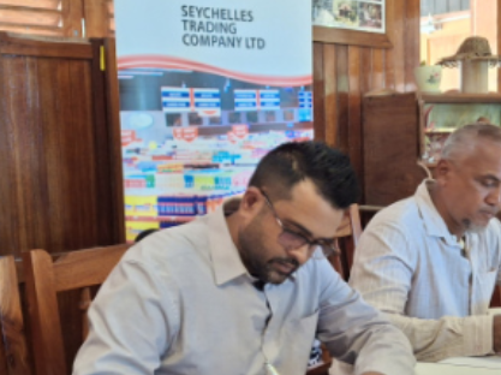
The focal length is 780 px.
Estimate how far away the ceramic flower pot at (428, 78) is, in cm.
383.8
